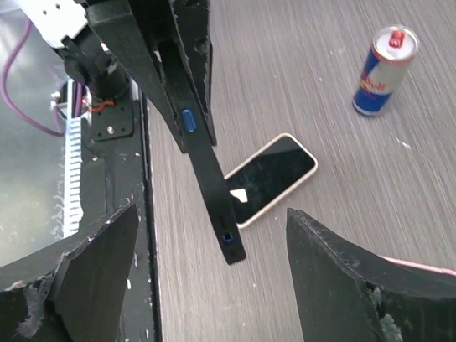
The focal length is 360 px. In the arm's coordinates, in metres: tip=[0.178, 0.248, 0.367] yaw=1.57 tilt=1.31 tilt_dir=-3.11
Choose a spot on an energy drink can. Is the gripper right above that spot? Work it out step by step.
Energy drink can: at (384, 68)
Where the gripper would land: (219, 234)
Error right in the image ≈ 0.179 m
Error up in the image ≈ 0.253 m
Image right, in the arm's axes = (cos(yaw), sin(yaw)) = (cos(1.57), sin(1.57)) = (0.001, 1.000)
Image up, in the arm's axes = (-sin(yaw), cos(yaw)) = (-1.000, 0.001)
Move = error right · image right + error up · image up = 0.179 · (0.001, 1.000) + 0.253 · (-1.000, 0.001) = (-0.253, 0.179) m
Target = tip + move = (0.178, 0.248) + (-0.253, 0.179) = (-0.075, 0.427) m
Length of the move = √((-0.253)² + 0.179²) = 0.310 m
Lined up (within 0.02 m)? 0.310 ≥ 0.02, so no
